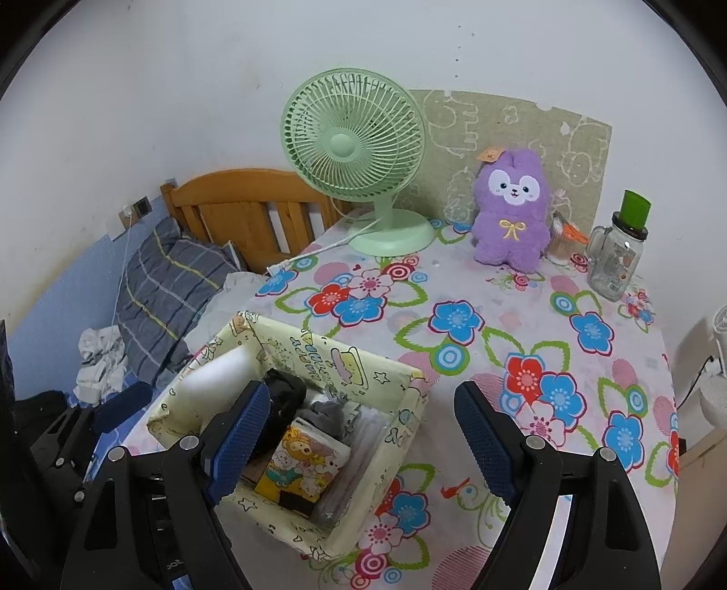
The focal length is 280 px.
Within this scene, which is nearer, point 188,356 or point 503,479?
point 503,479

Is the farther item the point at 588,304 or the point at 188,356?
the point at 188,356

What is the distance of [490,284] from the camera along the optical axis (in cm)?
40.7

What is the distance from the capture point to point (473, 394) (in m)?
0.102

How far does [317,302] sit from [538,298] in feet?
1.132

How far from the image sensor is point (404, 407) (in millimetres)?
184

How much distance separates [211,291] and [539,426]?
35.80 inches

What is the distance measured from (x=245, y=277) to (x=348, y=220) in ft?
0.967

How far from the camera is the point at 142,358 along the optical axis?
698 mm

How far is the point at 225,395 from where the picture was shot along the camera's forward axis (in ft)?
0.761

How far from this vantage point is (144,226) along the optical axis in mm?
959

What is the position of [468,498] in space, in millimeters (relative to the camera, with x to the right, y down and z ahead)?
(99, 173, 202)

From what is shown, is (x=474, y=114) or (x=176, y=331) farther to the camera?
(x=176, y=331)

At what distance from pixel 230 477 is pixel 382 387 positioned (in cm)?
17.1

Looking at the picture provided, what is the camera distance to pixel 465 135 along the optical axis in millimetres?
433

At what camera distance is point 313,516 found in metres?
0.179

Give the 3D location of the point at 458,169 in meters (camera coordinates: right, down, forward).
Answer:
(0.196, -0.286, 0.490)

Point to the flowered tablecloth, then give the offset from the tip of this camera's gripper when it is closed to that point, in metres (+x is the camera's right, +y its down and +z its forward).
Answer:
[545, 386], offset (0.216, 0.053, 0.140)
